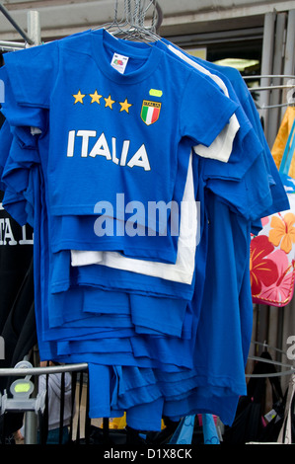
Q: The short sleeve at 204,110 — depth? (in m)
A: 1.40 m
Q: How far into the scene is point 220,104, counting from the camera? (in m)
A: 1.39 m
Q: How far into the scene is point 67,154, counting from the camera? (in m)
A: 1.38 m
Q: For this image, determine the depth of point 81,87. (in m)
A: 1.40 m
Q: Point 158,199 is how far from the camera? (in m)
A: 1.41 m
Q: Straight-line distance, point 81,87 to the short sleeve at 204,110? (in m)
A: 0.27 m
Q: Determine the distance from point 158,199 to point 220,104. (in m)
A: 0.24 m
